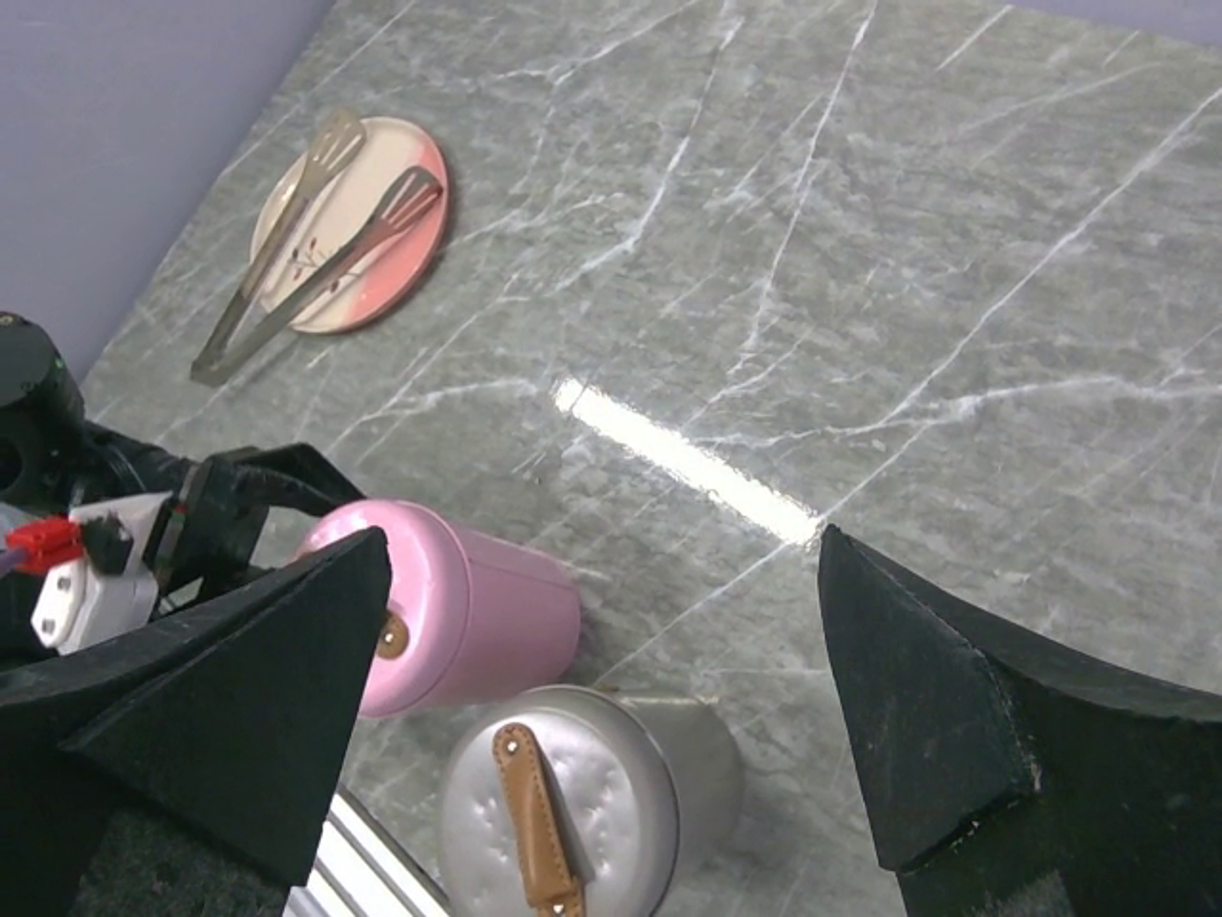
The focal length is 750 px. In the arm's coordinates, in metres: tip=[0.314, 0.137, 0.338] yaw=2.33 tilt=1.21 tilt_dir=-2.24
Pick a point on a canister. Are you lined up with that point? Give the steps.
Canister: pixel (575, 812)
Spot straight below the gripper: (814, 646)
Offset right in the picture: about -0.078 m
Offset up in the picture: about -0.073 m
Picture right, in the arm's axes = (cos(yaw), sin(yaw)) = (cos(2.33), sin(2.33)) = (-0.688, 0.725)
Picture up, in the arm's axes = (-sin(yaw), cos(yaw)) = (-0.725, -0.688)
Move = offset right * picture right + offset up * picture up = -0.078 * (-0.688, 0.725) + (-0.073) * (-0.725, -0.688) = (0.107, -0.006) m
Goal = tip + move = (0.314, 0.137) + (0.107, -0.006) = (0.421, 0.131) m
Distance to move = sqrt(0.107^2 + (-0.006)^2) = 0.107 m
Lined up (within 0.02 m)? 0.107 >= 0.02, so no
